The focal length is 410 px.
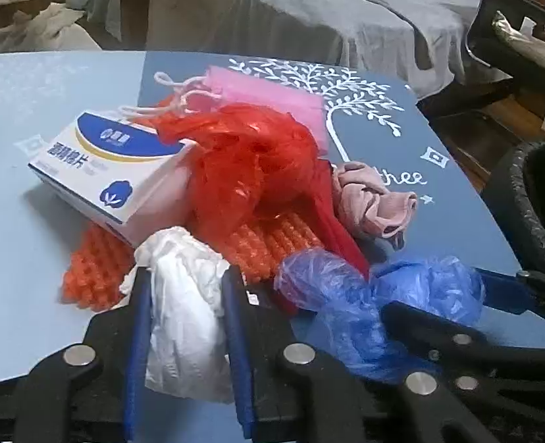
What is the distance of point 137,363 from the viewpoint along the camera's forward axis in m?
0.08

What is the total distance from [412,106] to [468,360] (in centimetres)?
35.2

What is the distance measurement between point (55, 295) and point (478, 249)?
11.06 inches

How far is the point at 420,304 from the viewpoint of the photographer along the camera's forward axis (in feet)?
0.59

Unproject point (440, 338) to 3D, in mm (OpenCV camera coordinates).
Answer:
(68, 46, 145)

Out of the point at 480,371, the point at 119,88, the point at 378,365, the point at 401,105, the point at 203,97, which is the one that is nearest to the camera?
the point at 480,371

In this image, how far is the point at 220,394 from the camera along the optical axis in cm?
11.2

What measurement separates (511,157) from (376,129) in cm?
15.3

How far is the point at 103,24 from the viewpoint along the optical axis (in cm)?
170.0

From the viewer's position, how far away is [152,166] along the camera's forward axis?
0.596ft

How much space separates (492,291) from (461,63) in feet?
4.41

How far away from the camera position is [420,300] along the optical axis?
0.18 metres

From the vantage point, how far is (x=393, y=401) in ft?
0.25

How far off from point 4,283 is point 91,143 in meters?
0.09

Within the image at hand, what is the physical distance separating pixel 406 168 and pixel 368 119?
7.9cm

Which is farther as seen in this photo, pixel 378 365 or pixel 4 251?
pixel 4 251

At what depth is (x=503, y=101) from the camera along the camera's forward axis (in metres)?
1.92

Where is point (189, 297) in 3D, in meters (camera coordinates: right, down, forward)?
(-0.022, 0.021, 0.110)

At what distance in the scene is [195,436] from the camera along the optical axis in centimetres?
15.5

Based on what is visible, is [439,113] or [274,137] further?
[439,113]

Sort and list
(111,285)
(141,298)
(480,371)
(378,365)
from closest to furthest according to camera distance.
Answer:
(141,298) → (480,371) → (378,365) → (111,285)

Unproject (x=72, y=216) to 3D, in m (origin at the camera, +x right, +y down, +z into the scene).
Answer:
(-0.121, -0.001, 0.225)

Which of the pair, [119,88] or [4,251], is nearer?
[4,251]
